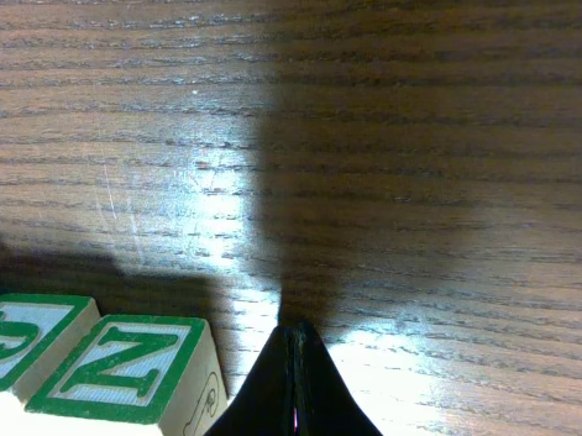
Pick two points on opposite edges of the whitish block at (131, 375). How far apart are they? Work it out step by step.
Real size ≈ 3.6 cm
Endpoints: (53, 375), (220, 375)
Apparent size = 220 - 53 = 167 px
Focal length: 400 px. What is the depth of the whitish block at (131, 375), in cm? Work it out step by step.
Distance from the camera = focal length · real size / apparent size = 400 · 3.6 / 167 = 8.6 cm
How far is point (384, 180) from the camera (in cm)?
7.5
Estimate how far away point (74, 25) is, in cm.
7.1
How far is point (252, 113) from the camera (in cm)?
7.3
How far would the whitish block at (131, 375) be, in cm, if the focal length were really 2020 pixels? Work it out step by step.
Distance from the camera = focal length · real size / apparent size = 2020 · 3.6 / 167 = 43.5 cm
